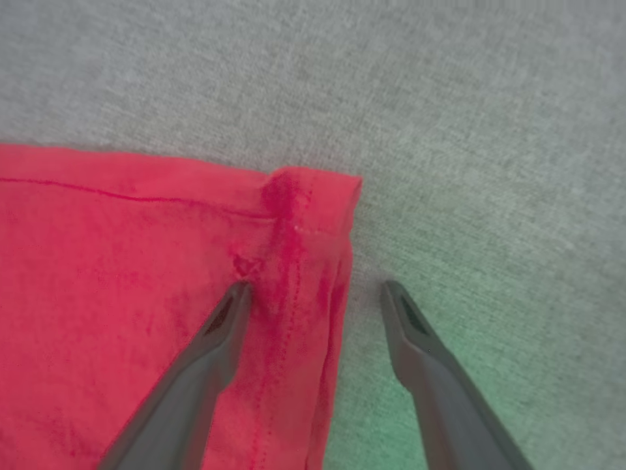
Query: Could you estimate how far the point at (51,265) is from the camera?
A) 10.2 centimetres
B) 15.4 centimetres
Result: A) 10.2 centimetres
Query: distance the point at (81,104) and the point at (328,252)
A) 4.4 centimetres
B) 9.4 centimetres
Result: B) 9.4 centimetres
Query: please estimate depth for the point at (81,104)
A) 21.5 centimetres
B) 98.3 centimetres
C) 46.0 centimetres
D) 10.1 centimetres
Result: D) 10.1 centimetres
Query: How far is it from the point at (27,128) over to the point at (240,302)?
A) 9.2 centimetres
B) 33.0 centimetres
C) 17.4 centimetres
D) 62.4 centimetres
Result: A) 9.2 centimetres
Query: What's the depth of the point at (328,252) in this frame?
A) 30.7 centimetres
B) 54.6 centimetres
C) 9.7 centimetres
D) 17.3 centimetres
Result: C) 9.7 centimetres
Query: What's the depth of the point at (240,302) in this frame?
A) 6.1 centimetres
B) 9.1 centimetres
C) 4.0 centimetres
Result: B) 9.1 centimetres
